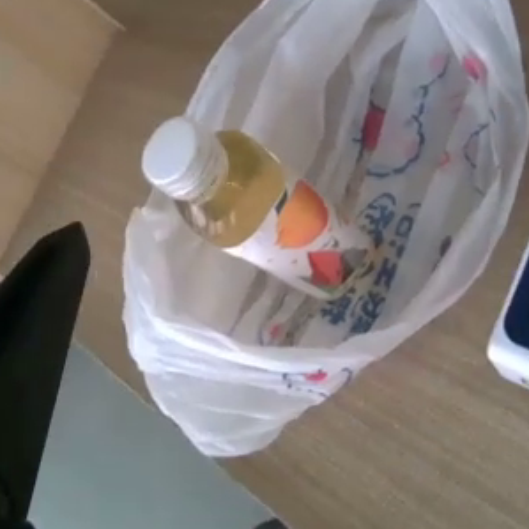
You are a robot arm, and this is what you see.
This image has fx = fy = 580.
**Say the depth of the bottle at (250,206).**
Its depth is about 31.3 cm.

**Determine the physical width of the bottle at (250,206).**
Maybe 5.7 cm.

